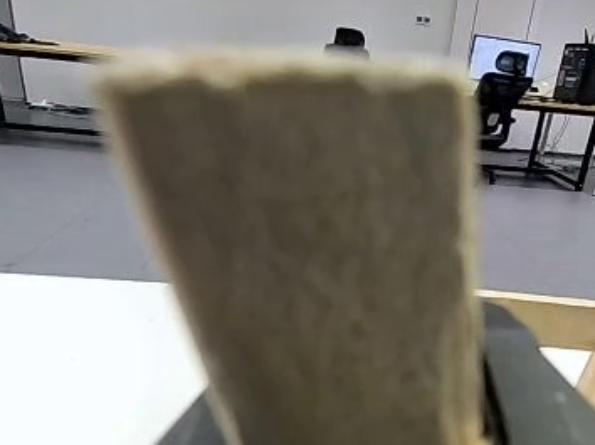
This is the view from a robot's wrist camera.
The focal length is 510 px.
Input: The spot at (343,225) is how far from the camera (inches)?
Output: 1.9 in
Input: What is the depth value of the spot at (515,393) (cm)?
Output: 5.9 cm
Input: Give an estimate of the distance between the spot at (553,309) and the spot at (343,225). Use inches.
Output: 9.0 in
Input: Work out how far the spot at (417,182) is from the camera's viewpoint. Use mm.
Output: 46 mm
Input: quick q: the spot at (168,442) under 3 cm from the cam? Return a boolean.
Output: False
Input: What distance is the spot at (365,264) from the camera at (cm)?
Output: 4.9 cm
